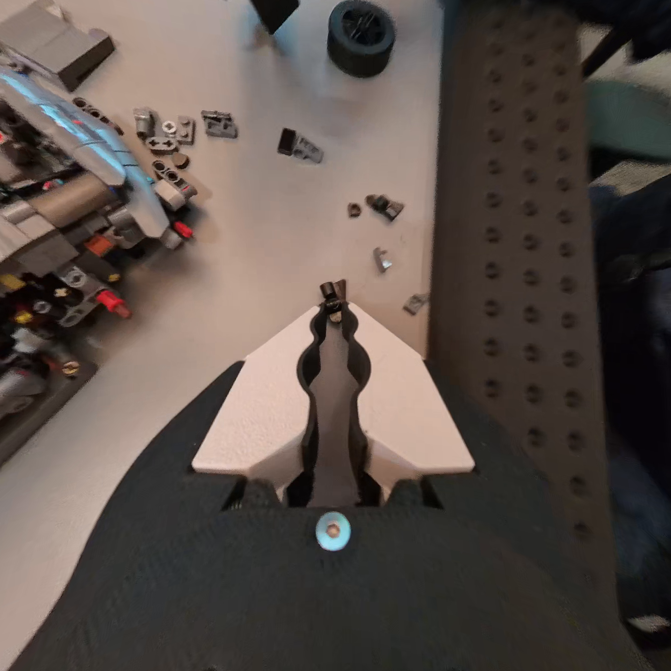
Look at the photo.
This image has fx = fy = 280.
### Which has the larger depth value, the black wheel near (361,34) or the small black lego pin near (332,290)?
The black wheel is the farther one.

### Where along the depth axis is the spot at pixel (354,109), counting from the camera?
184 mm.

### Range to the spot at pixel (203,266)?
About 153 mm.

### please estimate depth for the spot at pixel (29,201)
Maybe 99 mm.

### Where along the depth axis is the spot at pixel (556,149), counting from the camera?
About 176 mm from the camera.

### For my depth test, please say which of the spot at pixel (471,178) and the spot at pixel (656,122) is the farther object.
The spot at pixel (656,122).

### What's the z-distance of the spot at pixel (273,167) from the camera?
Roughly 169 mm.

